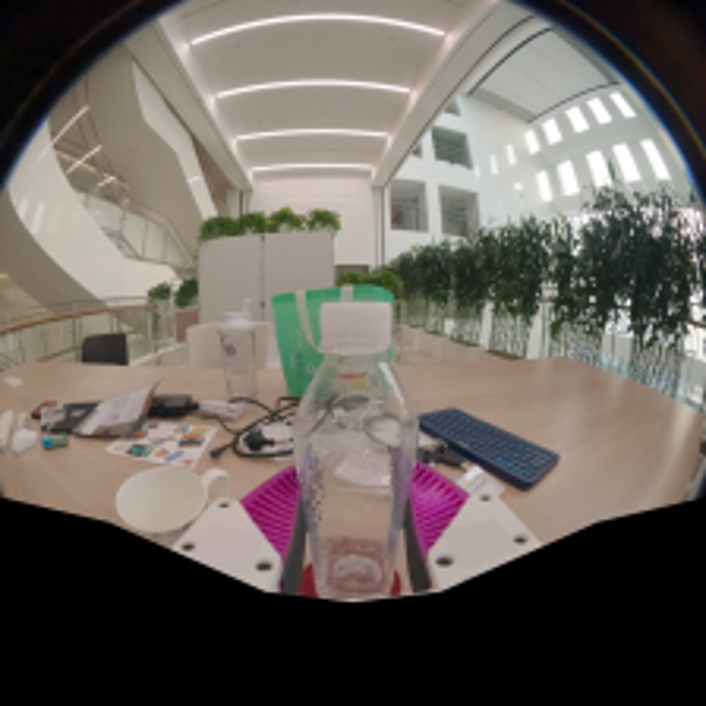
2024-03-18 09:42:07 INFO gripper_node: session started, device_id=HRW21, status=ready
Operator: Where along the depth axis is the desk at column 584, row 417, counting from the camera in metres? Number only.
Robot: 0.45
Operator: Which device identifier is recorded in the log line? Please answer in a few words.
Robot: HRW21
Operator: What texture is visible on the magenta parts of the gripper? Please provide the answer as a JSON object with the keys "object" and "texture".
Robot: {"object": "magenta gripper parts", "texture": "ridged"}
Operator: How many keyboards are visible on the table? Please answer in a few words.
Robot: One keyboard
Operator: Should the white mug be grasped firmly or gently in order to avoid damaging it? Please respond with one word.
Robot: Gently
